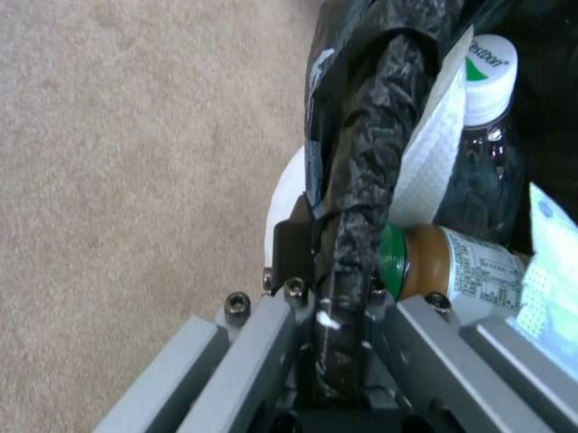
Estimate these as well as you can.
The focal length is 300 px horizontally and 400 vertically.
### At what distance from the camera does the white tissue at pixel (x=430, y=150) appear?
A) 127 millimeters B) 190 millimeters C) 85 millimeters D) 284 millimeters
A

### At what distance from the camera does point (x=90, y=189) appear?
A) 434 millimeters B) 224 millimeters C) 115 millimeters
A

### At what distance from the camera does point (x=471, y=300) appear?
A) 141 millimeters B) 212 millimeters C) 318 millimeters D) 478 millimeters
A

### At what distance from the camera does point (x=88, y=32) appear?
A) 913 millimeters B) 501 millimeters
B

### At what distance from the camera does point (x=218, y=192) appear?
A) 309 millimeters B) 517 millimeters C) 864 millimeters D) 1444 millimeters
B

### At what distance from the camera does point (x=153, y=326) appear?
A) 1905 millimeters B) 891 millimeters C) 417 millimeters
C

